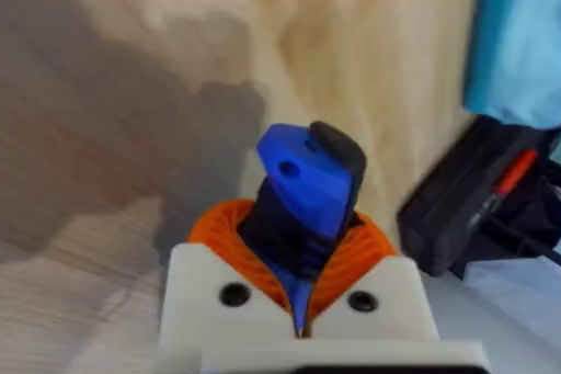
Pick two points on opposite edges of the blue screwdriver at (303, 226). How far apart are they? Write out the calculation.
Actual size ≈ 3.9 cm
Edges: (249, 212), (342, 237)
Size in pixels = √((342 − 249)² + (237 − 212)²) = 96 px
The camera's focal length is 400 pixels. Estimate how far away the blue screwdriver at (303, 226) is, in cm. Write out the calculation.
Distance from the camera = focal length × actual size ÷ size in pixels = 400 × 3.9 ÷ 96 = 16.2 cm
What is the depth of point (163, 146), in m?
0.172
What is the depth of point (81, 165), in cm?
14.9
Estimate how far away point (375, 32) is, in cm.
23.9
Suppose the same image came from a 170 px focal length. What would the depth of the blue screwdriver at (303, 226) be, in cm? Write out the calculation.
Distance from the camera = focal length × actual size ÷ size in pixels = 170 × 3.9 ÷ 96 = 6.9 cm
